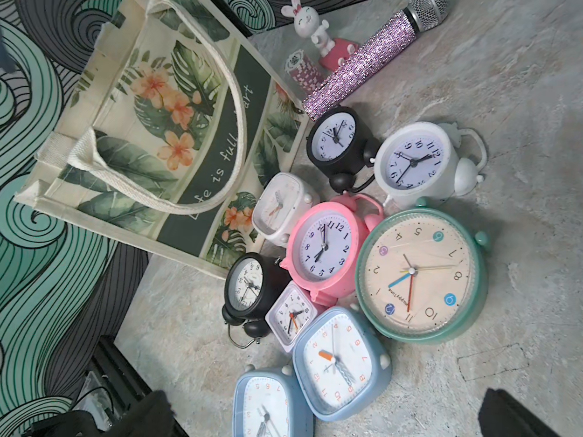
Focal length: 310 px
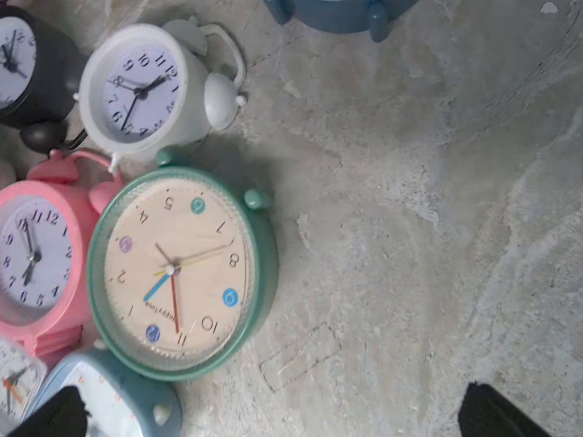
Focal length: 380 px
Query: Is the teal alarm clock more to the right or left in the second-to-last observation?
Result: right
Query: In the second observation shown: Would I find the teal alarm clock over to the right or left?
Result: left
